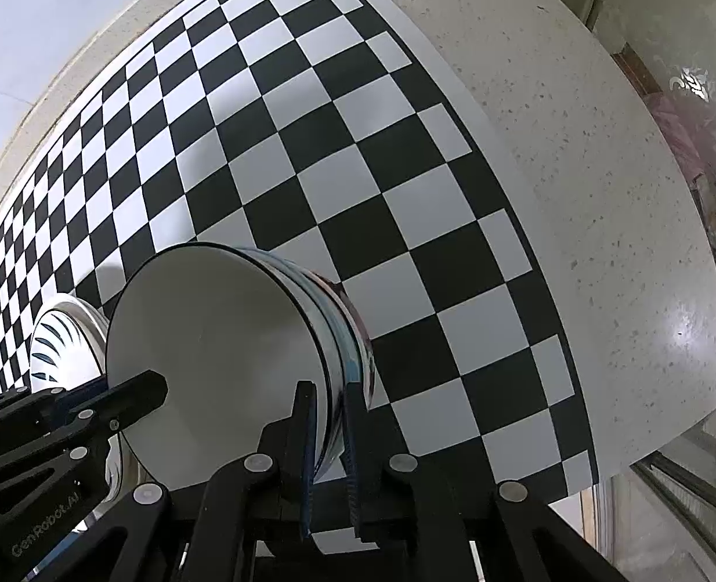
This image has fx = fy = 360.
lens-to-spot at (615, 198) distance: 6.8 inches
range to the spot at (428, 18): 7.7 inches
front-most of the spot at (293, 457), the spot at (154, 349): The spot at (293, 457)
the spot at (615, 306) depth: 6.8 inches
